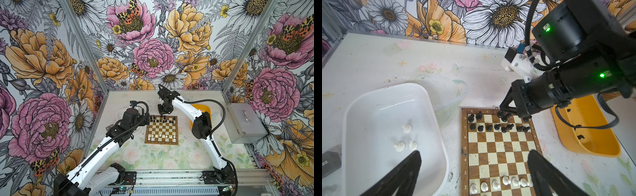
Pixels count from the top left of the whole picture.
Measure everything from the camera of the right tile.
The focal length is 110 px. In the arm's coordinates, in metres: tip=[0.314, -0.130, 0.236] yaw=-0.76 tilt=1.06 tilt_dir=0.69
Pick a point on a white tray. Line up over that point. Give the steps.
White tray: pixel (373, 101)
Going straight down, the gripper lands at: (455, 167)
Gap right in the picture: about -0.216 m
Gap up in the picture: about 0.130 m
Picture right, in the arm's axes = (cos(yaw), sin(yaw)) = (cos(-0.76), sin(-0.76)) = (0.725, -0.689)
Picture up, in the arm's axes = (-sin(yaw), cos(yaw)) = (0.689, 0.725)
Move = gap right * picture right + gap up * picture up = -0.216 * (0.725, -0.689) + 0.130 * (0.689, 0.725) = (-0.067, 0.243) m
Target = tip + move = (0.314, -0.130) + (-0.067, 0.243) = (0.247, 0.113) m
Length of the move = sqrt((-0.067)^2 + 0.243^2) = 0.252 m
Already lined up (within 0.02 m)? 0.252 >= 0.02, so no
